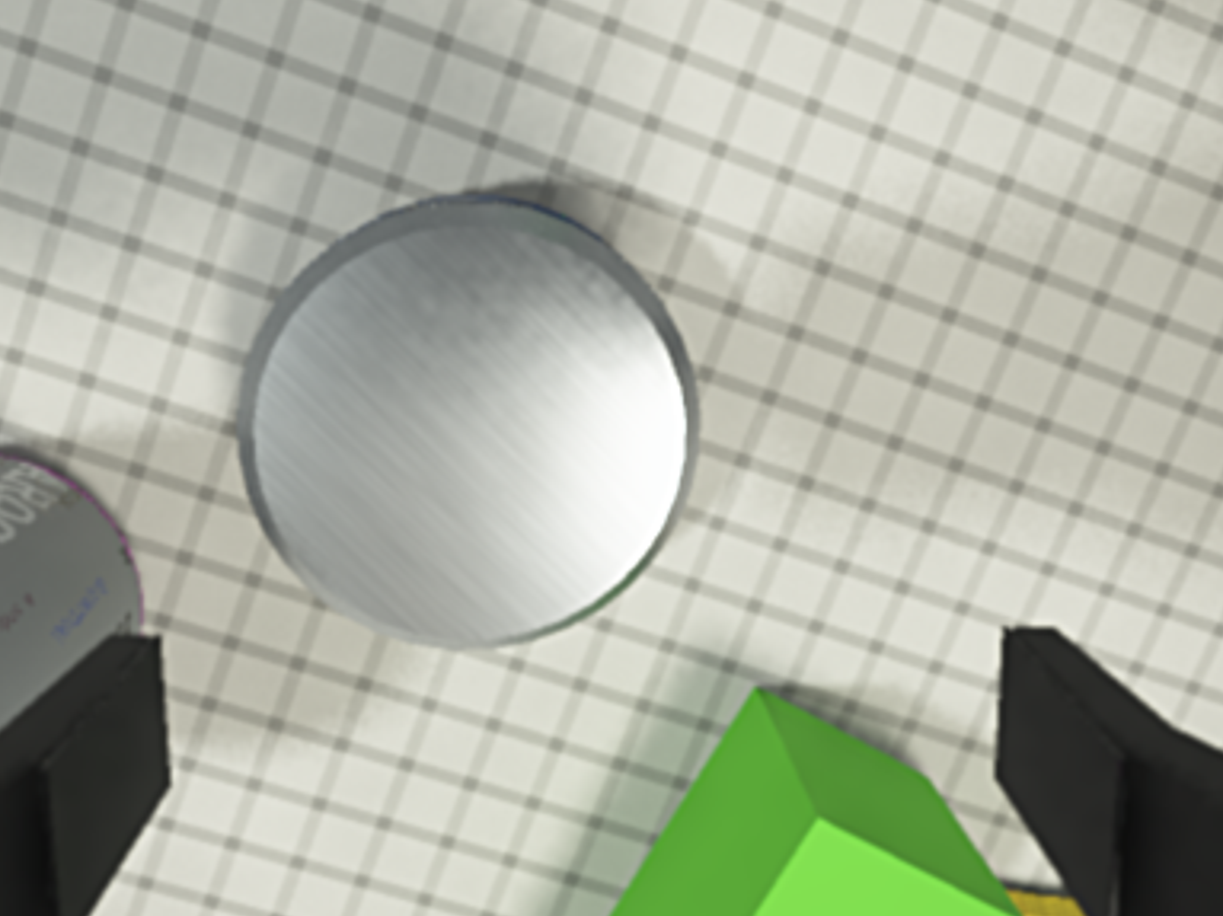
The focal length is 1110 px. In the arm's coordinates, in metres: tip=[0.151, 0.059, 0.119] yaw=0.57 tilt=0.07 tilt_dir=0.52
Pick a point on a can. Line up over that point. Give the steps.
Can: pixel (467, 422)
Where the gripper would land: (546, 476)
Gap right in the image ≈ -0.014 m
Gap up in the image ≈ 0.011 m
Image right, in the arm's axes = (cos(yaw), sin(yaw)) = (cos(0.57), sin(0.57)) = (0.842, 0.540)
Image up, in the arm's axes = (-sin(yaw), cos(yaw)) = (-0.540, 0.842)
Move = gap right × image right + gap up × image up = -0.014 × (0.842, 0.540) + 0.011 × (-0.540, 0.842) = (-0.018, 0.002) m
Goal = tip + move = (0.151, 0.059) + (-0.018, 0.002) = (0.133, 0.061) m
Length of the move = √((-0.018)² + 0.002²) = 0.018 m
Lined up before the move (within 0.02 m)? 0.018 < 0.02, so yes
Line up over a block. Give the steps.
Block: pixel (809, 850)
Where the gripper would land: (546, 476)
Gap right in the image ≈ 0.046 m
Gap up in the image ≈ -0.067 m
Image right, in the arm's axes = (cos(yaw), sin(yaw)) = (cos(0.57), sin(0.57)) = (0.842, 0.540)
Image up, in the arm's axes = (-sin(yaw), cos(yaw)) = (-0.540, 0.842)
Move = gap right × image right + gap up × image up = 0.046 × (0.842, 0.540) + (-0.067) × (-0.540, 0.842) = (0.075, -0.032) m
Goal = tip + move = (0.151, 0.059) + (0.075, -0.032) = (0.226, 0.027) m
Length of the move = √(0.075² + (-0.032)²) = 0.082 m
Lined up before the move (within 0.02 m)? 0.082 ≥ 0.02, so no
